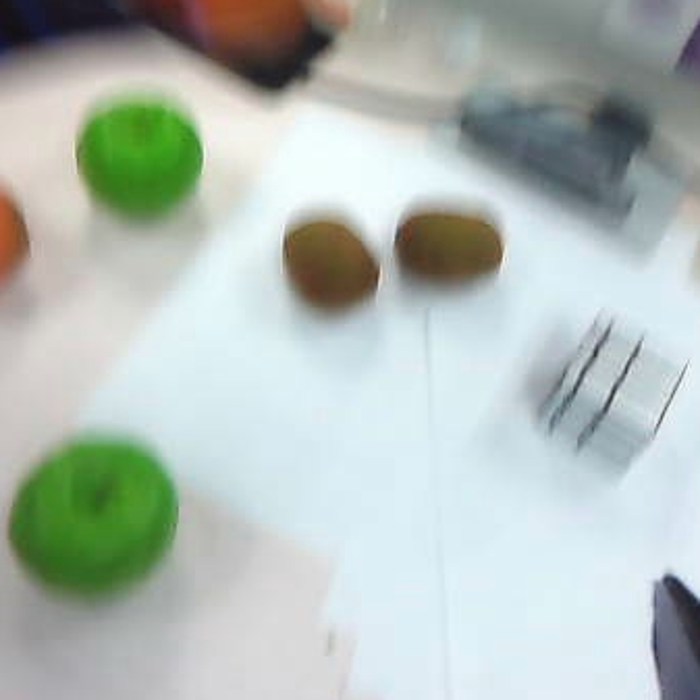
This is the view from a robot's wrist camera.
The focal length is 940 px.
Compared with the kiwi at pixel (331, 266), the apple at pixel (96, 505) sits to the left in the photo.
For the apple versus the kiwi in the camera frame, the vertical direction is down.
